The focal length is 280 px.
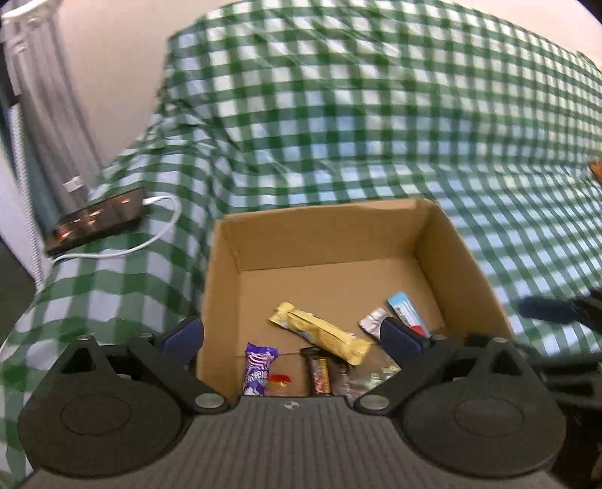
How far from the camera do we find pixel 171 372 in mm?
69

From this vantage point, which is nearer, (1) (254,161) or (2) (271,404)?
(2) (271,404)

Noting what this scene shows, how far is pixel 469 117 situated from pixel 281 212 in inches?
22.22

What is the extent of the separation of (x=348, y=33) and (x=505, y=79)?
445 millimetres

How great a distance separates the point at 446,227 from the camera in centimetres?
32.5

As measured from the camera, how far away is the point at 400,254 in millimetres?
416

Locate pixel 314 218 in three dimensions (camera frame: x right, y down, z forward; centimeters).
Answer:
(2.6, -4.2, 35.9)

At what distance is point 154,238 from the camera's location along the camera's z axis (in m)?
0.30

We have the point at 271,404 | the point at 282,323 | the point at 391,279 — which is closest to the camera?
the point at 271,404

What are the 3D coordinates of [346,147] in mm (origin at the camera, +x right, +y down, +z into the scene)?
(117, -230, 586)

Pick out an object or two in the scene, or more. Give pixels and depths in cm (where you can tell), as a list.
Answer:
- yellow bar (320, 331): 31.9 cm
- white cable (150, 241)
- blue stick (406, 314)
- purple packet (257, 368): 30.4 cm
- open cardboard box (331, 233): 37.7 cm

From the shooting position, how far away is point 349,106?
534mm

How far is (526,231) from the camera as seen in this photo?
458 mm

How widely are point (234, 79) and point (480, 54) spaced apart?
59.9 centimetres

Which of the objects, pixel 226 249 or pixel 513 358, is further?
pixel 226 249

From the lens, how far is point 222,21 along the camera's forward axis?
0.42 m

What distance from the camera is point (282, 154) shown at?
589mm

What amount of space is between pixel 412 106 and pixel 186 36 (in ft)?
1.69
